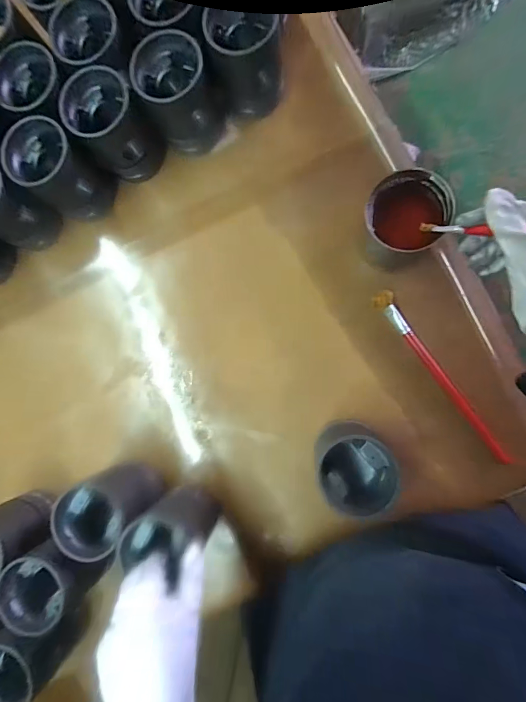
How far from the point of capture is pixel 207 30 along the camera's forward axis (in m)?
0.418

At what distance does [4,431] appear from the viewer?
21.60 inches

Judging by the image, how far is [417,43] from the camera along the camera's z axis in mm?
1353

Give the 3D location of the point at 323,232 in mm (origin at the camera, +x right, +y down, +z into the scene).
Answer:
(85, -167, 483)

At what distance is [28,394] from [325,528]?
491 millimetres

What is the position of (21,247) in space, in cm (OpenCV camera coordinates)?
(-38.6, -16.6, 54.8)

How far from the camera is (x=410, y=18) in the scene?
1346 mm

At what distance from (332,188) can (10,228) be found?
0.478m

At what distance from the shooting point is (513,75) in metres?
1.705

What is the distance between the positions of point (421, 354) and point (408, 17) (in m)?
1.621

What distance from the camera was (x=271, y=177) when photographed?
50.4 centimetres

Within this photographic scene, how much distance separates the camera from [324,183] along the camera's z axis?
490mm

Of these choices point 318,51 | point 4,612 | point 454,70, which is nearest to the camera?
point 4,612

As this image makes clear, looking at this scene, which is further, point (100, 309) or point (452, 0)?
point (452, 0)

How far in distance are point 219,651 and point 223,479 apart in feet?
1.279

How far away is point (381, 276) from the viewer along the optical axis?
469 millimetres

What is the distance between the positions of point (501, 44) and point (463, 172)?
0.934 m

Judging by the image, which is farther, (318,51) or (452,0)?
(452,0)

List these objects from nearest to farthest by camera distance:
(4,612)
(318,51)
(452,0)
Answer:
(4,612), (318,51), (452,0)

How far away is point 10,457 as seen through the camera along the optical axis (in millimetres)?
549

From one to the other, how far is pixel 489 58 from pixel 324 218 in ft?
6.557

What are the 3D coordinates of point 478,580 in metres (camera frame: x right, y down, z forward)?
(0.184, 0.196, 0.292)

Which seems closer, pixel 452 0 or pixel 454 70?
pixel 452 0
